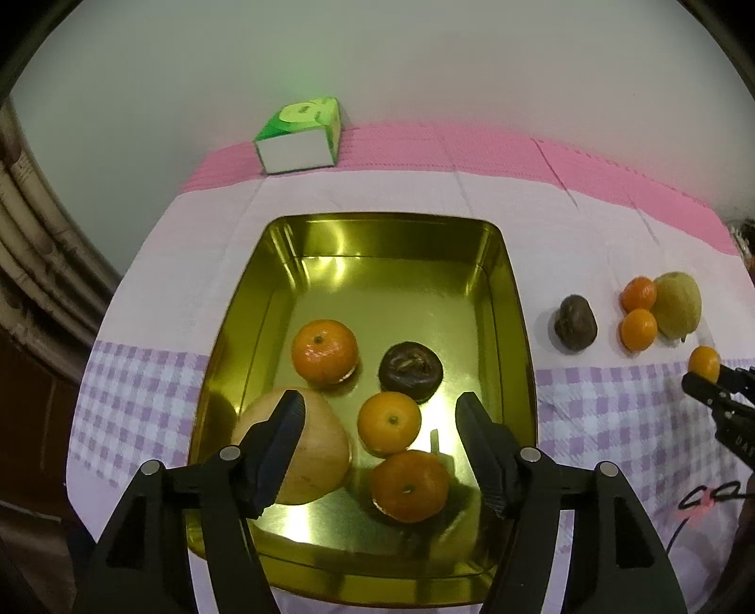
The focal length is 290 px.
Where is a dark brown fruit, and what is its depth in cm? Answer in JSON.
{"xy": [411, 371], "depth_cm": 16.5}
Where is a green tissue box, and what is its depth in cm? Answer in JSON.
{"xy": [302, 137], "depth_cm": 28.7}
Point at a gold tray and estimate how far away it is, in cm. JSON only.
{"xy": [378, 220], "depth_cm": 20.1}
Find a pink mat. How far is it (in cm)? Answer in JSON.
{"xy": [519, 151], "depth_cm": 33.9}
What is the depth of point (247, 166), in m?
0.350
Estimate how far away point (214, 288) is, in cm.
23.3
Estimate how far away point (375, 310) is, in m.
0.212
